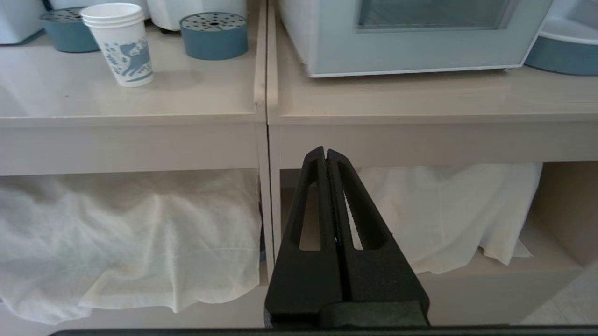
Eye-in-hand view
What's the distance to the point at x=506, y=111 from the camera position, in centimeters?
44.6
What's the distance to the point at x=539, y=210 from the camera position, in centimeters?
93.3
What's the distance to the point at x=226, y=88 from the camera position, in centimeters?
45.9
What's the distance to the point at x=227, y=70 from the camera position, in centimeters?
50.7
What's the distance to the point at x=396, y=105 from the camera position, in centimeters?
44.4
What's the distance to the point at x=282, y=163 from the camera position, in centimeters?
47.9
